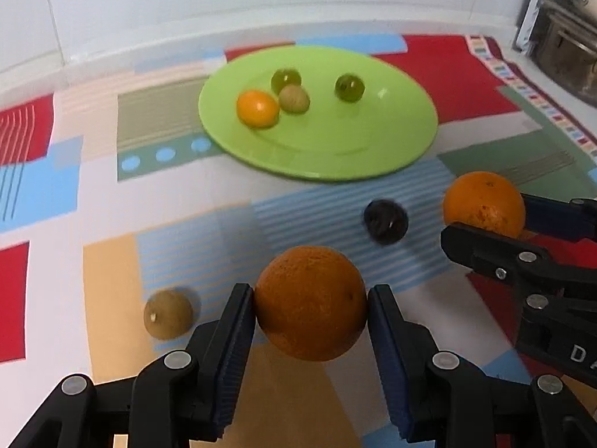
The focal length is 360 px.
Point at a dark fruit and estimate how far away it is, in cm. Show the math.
Position in the image: (384, 218)
Edge pixels: (379, 199), (393, 243)
Apparent size = sqrt((393 - 379)**2 + (243 - 199)**2) = 46 px
Real size ~ 2.9 cm
Distance = focal length * real size / apparent size = 360 * 2.9 / 46 = 22.7 cm
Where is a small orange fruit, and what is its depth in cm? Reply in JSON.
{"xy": [310, 295], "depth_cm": 10.2}
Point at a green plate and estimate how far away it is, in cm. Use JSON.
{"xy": [378, 134], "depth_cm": 30.1}
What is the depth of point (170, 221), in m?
0.230
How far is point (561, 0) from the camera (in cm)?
42.3
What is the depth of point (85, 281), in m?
0.192
